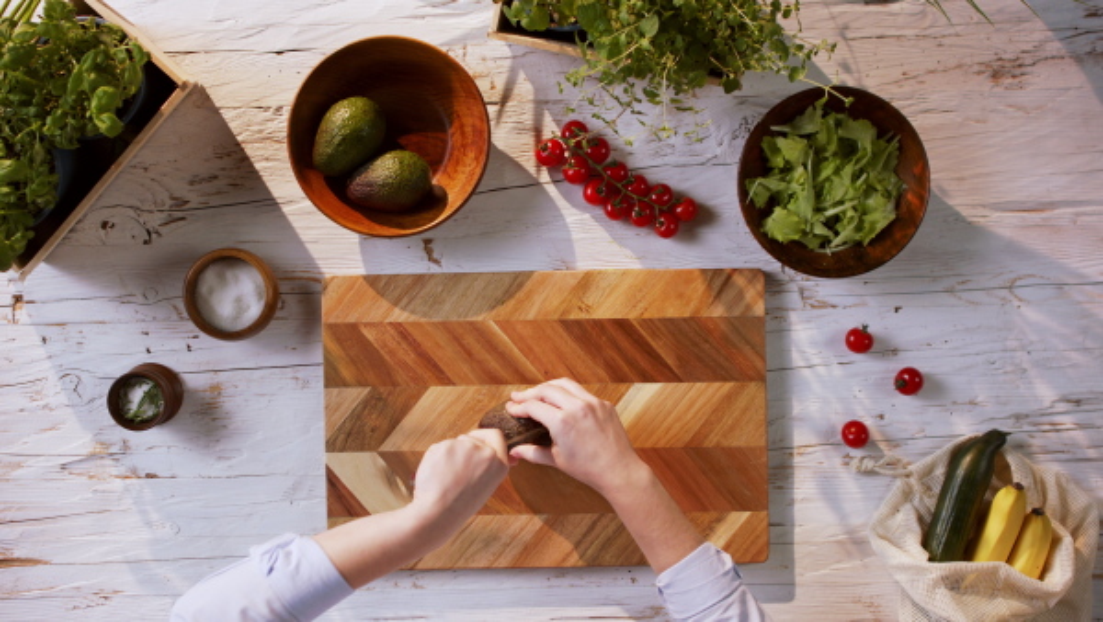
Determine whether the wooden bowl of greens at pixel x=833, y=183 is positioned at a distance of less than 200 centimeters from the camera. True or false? true
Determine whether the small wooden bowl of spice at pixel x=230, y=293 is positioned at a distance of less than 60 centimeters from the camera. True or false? false
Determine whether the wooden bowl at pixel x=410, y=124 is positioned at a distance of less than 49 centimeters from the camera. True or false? false
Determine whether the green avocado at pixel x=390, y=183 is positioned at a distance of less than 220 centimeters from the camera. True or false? true
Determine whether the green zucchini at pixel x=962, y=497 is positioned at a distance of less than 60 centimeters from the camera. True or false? false
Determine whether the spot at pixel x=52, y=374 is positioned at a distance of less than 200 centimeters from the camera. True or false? true
